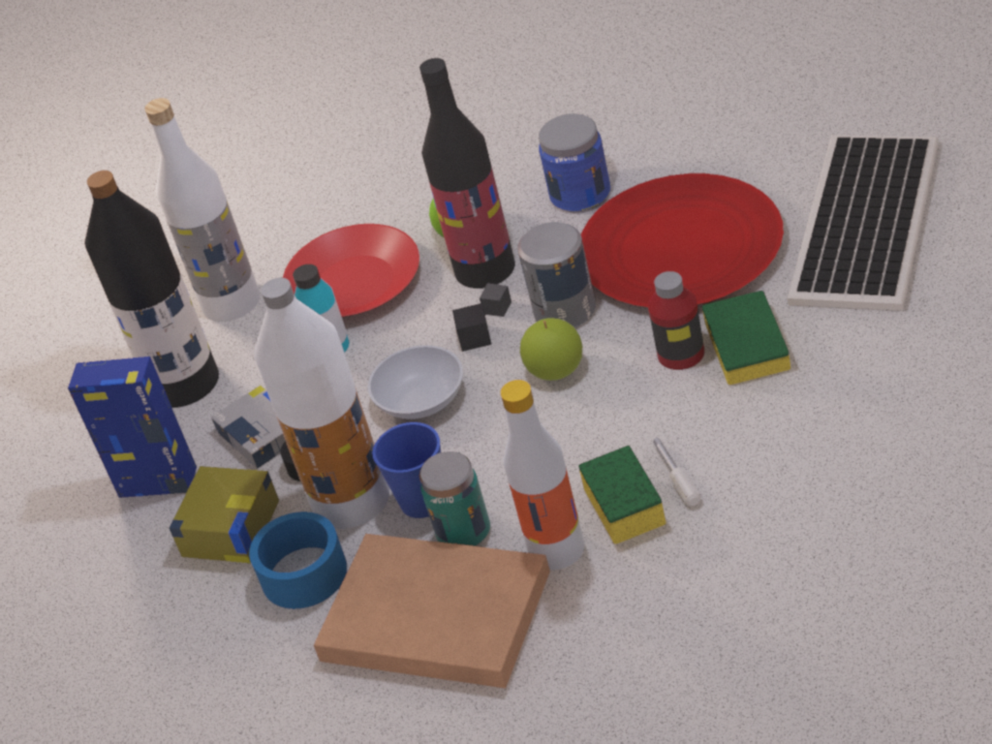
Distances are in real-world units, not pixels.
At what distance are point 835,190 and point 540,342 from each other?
0.433m

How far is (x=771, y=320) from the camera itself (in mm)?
2245

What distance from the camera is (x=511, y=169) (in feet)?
8.485

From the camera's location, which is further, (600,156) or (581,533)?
(600,156)

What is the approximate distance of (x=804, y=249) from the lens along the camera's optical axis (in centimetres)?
234.2

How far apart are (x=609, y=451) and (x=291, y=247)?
0.588m

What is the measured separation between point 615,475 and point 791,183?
54.3 centimetres

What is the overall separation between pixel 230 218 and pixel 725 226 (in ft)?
1.945

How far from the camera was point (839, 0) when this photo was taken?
106.98 inches

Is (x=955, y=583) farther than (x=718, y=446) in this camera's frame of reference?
No

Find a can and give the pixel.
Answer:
(557,273)

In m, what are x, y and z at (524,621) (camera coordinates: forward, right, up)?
(2.013, 0.029, -0.250)

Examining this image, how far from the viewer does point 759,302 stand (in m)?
2.270

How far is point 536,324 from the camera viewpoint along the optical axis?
2264mm

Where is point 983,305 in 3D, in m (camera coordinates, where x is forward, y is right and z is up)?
(2.237, 0.542, 0.074)

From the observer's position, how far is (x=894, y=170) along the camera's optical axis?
2409 mm

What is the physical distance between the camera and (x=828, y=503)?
2071 millimetres

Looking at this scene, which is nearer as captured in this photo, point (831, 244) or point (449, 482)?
point (449, 482)

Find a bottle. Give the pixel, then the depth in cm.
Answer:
(675,324), 220.9 cm
